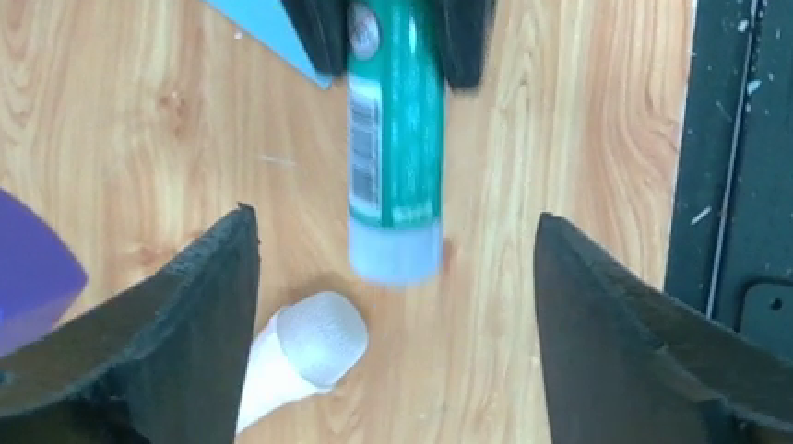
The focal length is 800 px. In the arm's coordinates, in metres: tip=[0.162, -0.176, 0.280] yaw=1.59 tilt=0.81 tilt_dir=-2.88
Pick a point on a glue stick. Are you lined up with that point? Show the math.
Glue stick: pixel (393, 63)
Spot straight below the gripper: (403, 223)
Gap right in the image ≈ 0.000 m
Gap up in the image ≈ 0.030 m
Image right, in the arm's axes = (cos(yaw), sin(yaw)) = (cos(1.59), sin(1.59)) = (-0.019, 1.000)
Image up, in the arm's axes = (-sin(yaw), cos(yaw)) = (-1.000, -0.019)
Move = gap right × image right + gap up × image up = 0.000 × (-0.019, 1.000) + 0.030 × (-1.000, -0.019) = (-0.030, -0.001) m
Target = tip + move = (0.162, -0.176) + (-0.030, -0.001) = (0.132, -0.177) m
Distance to move = √((-0.030)² + (-0.001)²) = 0.030 m
Lined up (within 0.02 m)? 0.030 ≥ 0.02, so no
